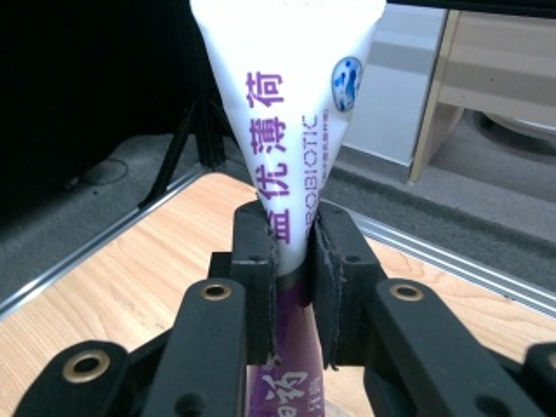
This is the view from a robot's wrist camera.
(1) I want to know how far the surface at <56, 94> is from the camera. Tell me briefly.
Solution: From where the picture was taken, the surface at <56, 94> is about 1256 mm away.
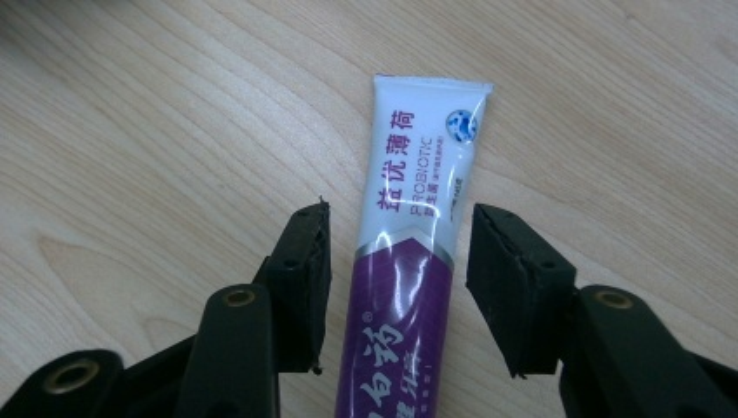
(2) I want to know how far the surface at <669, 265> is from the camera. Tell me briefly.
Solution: From where the picture was taken, the surface at <669, 265> is about 143 mm away.
